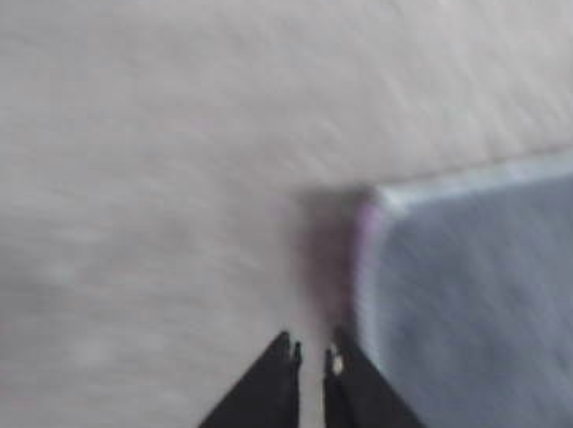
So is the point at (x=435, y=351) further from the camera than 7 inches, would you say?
Yes
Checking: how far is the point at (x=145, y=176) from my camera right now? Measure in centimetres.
Roughly 29.6 centimetres
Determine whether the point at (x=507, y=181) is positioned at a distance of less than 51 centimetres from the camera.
Yes
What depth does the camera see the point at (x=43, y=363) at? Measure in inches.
Roughly 9.9 inches
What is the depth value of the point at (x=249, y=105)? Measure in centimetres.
Roughly 33.3 centimetres
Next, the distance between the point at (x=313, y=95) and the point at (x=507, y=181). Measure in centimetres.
Roughly 12.3 centimetres
